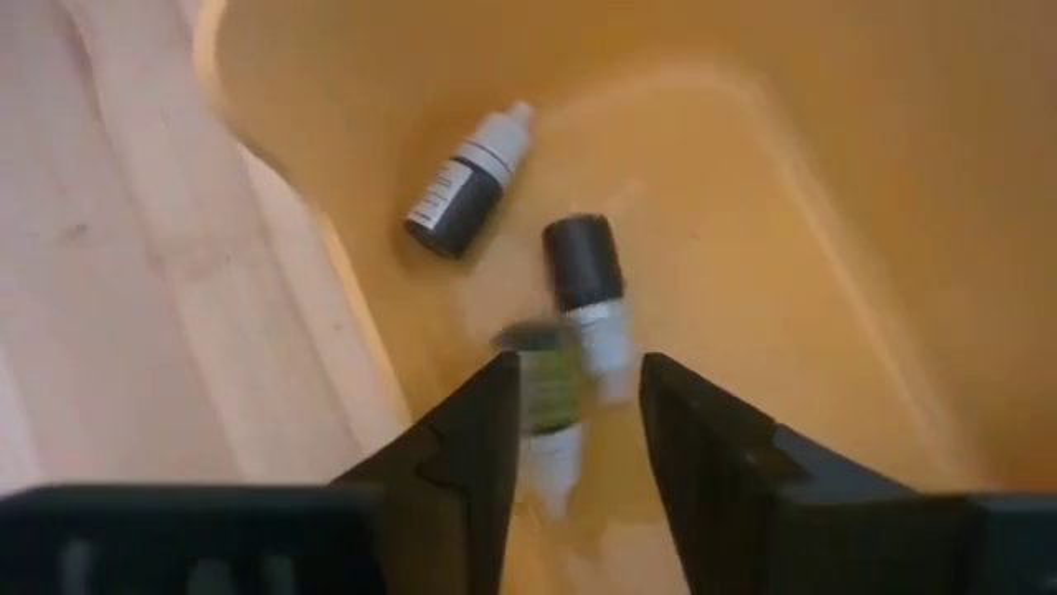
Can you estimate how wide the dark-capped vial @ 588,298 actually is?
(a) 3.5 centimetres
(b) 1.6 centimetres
(b) 1.6 centimetres
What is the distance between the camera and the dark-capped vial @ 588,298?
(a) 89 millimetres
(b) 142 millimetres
(b) 142 millimetres
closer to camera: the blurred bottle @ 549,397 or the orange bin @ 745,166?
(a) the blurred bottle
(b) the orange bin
(a) the blurred bottle
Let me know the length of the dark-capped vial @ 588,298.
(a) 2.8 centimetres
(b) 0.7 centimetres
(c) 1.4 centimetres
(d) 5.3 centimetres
(d) 5.3 centimetres
